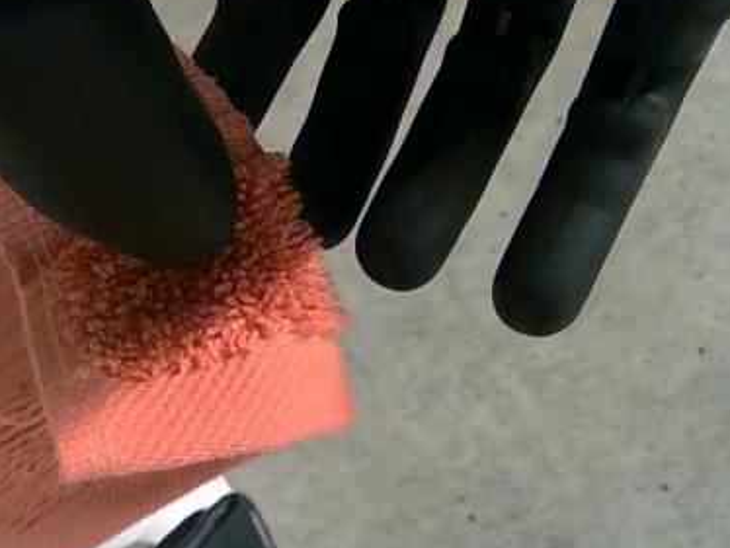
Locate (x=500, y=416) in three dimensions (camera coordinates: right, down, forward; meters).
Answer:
(0.127, 0.135, 0.734)

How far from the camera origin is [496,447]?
0.74 m

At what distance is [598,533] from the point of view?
739 millimetres

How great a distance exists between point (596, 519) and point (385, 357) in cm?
25.2

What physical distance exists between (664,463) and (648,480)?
0.02m

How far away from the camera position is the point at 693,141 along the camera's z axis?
0.68m

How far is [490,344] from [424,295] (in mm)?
76

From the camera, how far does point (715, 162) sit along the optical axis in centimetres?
67.5

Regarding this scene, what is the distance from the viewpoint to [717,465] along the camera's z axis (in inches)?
28.13

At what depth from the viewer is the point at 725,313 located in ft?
2.27

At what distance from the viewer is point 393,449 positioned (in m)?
0.75

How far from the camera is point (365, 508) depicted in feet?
2.52

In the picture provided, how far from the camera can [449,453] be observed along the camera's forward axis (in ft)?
2.45

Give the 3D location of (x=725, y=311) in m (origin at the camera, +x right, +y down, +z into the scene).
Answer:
(0.312, 0.033, 0.693)

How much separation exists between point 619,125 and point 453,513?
0.69 m

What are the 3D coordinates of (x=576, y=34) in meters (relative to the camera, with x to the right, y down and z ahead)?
(0.177, -0.202, 0.673)

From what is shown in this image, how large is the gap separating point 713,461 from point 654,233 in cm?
21.7

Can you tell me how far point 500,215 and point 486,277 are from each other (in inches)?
2.27
